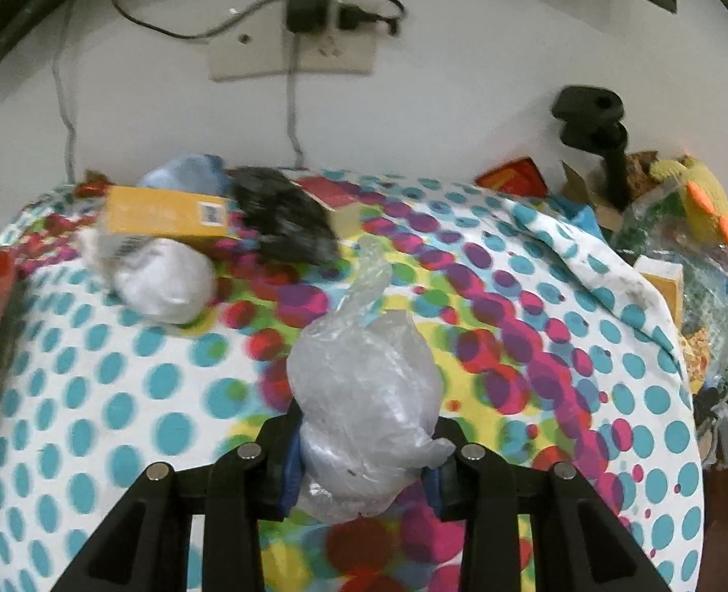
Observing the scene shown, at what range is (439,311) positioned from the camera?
19.5cm

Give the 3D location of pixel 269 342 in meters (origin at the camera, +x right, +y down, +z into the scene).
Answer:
(-0.054, 0.027, 0.173)

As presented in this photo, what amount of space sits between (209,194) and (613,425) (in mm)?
360

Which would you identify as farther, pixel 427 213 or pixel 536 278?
pixel 427 213

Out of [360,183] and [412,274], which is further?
[360,183]

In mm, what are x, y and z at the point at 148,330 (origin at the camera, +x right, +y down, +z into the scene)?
(-143, 22, 172)

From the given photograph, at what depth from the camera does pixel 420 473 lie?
7.8cm

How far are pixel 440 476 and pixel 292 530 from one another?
81 millimetres

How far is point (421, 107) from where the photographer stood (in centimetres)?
27.9

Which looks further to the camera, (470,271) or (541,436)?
(470,271)

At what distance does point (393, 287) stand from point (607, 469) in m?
0.182

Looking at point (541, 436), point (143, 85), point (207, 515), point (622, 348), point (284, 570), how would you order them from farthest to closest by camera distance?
point (143, 85), point (622, 348), point (541, 436), point (284, 570), point (207, 515)

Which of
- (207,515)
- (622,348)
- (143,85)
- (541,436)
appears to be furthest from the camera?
(143,85)

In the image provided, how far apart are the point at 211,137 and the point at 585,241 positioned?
39.7cm

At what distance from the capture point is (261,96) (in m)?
0.270

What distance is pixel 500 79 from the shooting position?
245 mm

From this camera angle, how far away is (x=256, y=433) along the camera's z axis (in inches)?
5.30

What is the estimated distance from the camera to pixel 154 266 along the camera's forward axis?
146mm

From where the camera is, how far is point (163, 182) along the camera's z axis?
20.5 centimetres

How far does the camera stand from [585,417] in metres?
0.141

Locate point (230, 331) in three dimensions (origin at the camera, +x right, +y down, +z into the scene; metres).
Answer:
(-0.081, 0.021, 0.177)

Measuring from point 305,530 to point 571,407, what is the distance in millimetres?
157

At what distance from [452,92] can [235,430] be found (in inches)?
13.37
